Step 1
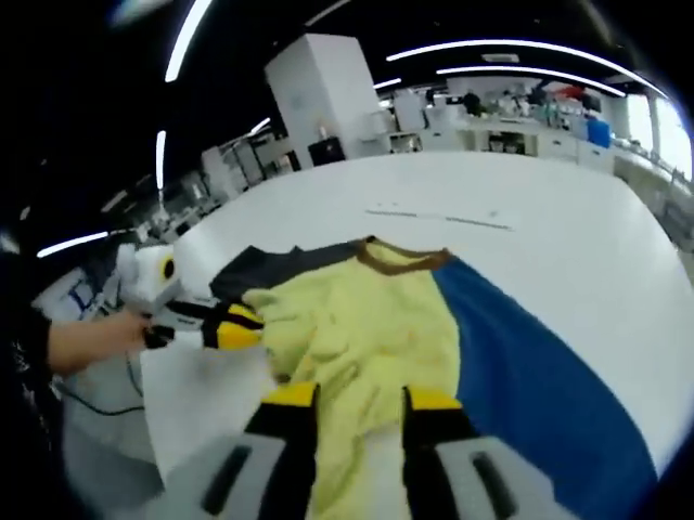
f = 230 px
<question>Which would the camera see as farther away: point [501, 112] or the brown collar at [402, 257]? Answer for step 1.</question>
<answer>It would be point [501, 112].</answer>
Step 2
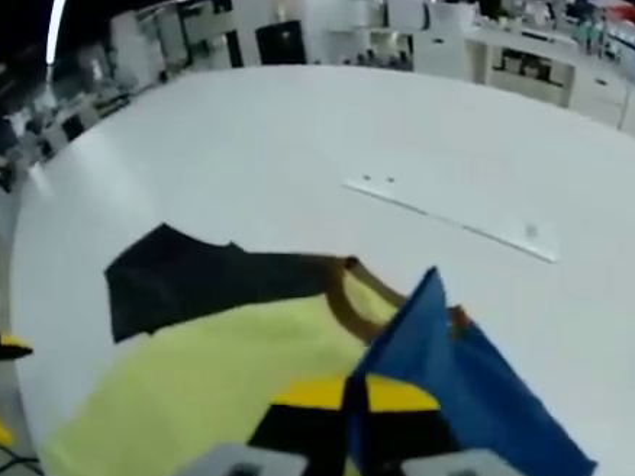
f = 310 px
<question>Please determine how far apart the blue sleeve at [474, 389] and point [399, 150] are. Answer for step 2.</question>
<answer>That's roughly 377 millimeters.</answer>
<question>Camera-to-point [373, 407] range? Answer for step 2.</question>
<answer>Looks like 84 millimeters.</answer>
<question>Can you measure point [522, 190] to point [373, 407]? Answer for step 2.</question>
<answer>Straight line: 398 millimeters.</answer>
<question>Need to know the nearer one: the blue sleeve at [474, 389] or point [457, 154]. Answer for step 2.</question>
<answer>The blue sleeve at [474, 389] is nearer.</answer>
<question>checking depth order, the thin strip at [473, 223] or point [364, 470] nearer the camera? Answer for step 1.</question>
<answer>Looks like point [364, 470].</answer>
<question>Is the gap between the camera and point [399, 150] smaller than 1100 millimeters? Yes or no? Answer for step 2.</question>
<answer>yes</answer>
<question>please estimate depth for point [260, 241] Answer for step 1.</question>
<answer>It's about 528 millimeters away.</answer>
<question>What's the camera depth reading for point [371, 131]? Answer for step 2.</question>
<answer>That's 524 millimeters.</answer>
